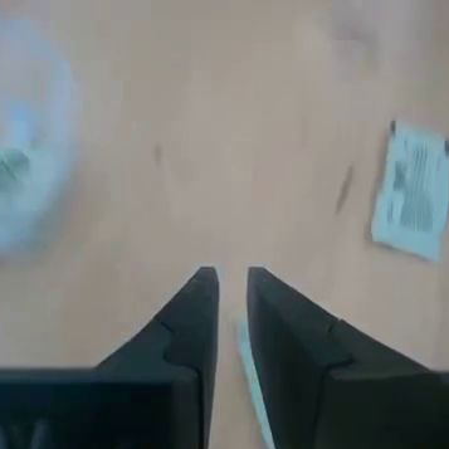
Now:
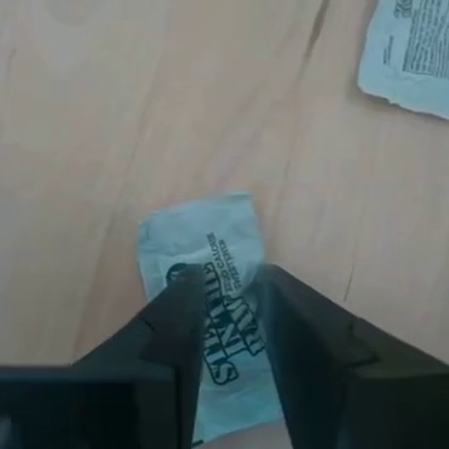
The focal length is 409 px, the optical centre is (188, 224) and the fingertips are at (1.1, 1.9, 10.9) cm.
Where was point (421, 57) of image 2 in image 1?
[412, 217]
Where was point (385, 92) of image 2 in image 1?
[389, 240]
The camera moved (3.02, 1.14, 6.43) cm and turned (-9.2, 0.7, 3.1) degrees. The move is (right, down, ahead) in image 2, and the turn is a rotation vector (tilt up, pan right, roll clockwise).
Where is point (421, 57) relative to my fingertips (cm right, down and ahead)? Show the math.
In image 1: (412, 217)
Lens distortion: small
With the camera's turn undone = (412, 217) rotated by (9.2, -0.7, -3.1) degrees = (407, 139)
Shift in y = 139 - 57 = 82 px
Pixels from centre = 139 - 224 = -85 px
Depth = (focal length * move down - pixels from centre * move ahead) / shift = (409 * 1.14 - (-85) * 6.43) / 82 = (466.26 - (-546.55)) / 82 = 1012.81 / 82 = 12.4 cm
Right of the camera = (x - centre x) * depth / focal length = (421 - 188) * 12.4 / 409 = 7.1 cm
Down from the camera = (y - centre y) * depth / focal length = (57 - 224) * 12.4 / 409 = -5.1 cm
Offset = (right, down, depth) - fingertips = (7.1, -5.1, 12.4) - (1.1, 1.9, 10.9) = (6.0, -7.0, 1.5) cm
If I closed now, would that point be between the fingertips? no
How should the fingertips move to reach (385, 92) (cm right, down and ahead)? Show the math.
In image 1: (389, 240)
Lens distortion: small
With the camera's turn undone = (389, 240) rotated by (9.2, -0.7, -3.1) degrees = (383, 163)
Shift in y = 163 - 92 = 71 px
Pixels from centre = 163 - 224 = -61 px
Depth = (focal length * move down - pixels from centre * move ahead) / shift = (409 * 1.14 - (-61) * 6.43) / 71 = (466.26 - (-392.23)) / 71 = 858.49 / 71 = 12.1 cm
Right of the camera = (x - centre x) * depth / focal length = (385 - 188) * 12.1 / 409 = 5.8 cm
Down from the camera = (y - centre y) * depth / focal length = (92 - 224) * 12.1 / 409 = -3.9 cm
Offset = (right, down, depth) - fingertips = (5.8, -3.9, 12.1) - (1.1, 1.9, 10.9) = (4.7, -5.8, 1.2) cm
If I closed now, would that point be between the fingertips? no
